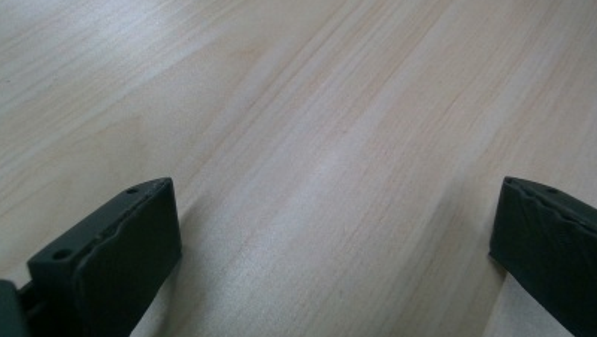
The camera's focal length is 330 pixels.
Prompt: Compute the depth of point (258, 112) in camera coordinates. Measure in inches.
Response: Roughly 4.7in

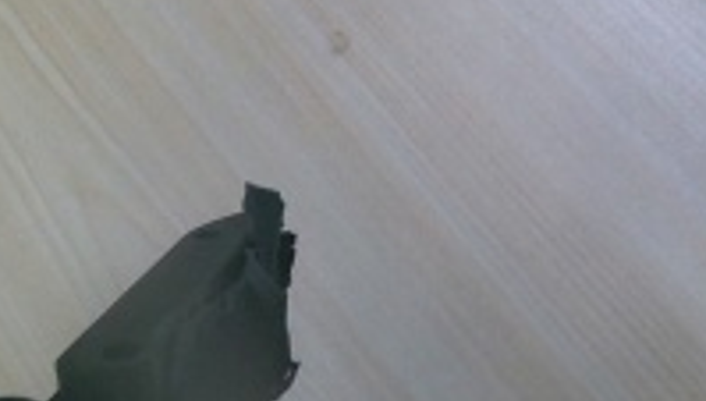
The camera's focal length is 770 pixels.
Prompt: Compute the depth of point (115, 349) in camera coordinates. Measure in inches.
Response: Roughly 2.8in

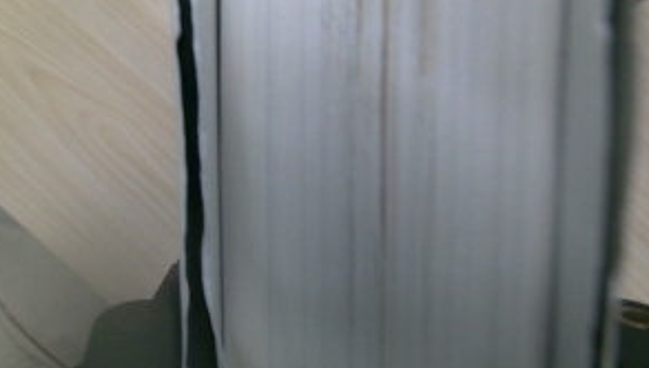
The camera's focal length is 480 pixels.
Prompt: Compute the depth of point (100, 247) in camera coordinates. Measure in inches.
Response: Roughly 10.3in

